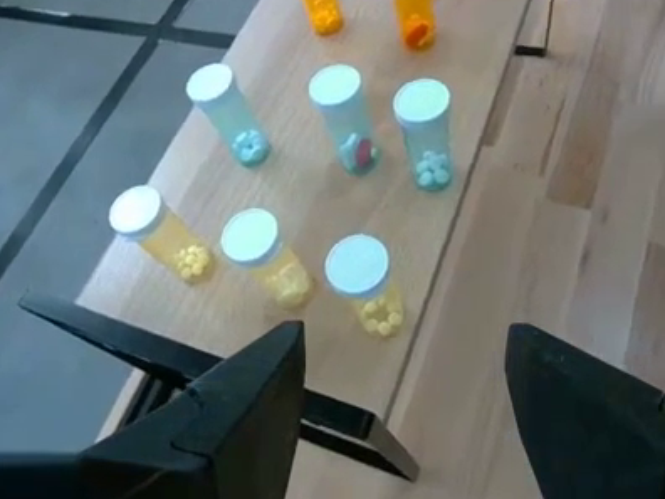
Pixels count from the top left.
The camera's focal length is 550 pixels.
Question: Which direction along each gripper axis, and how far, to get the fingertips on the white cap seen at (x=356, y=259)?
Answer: 0.6 inches left, then 0.9 inches down, then 4.4 inches forward

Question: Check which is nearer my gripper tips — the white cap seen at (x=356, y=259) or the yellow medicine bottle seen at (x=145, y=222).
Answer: The white cap

